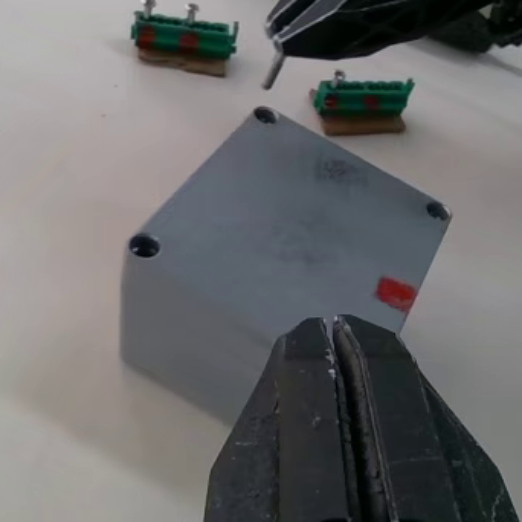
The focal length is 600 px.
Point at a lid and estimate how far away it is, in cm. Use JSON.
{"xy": [286, 214], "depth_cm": 16.6}
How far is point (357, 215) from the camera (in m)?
0.173
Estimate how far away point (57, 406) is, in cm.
17.3
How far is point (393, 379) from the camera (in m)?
0.073
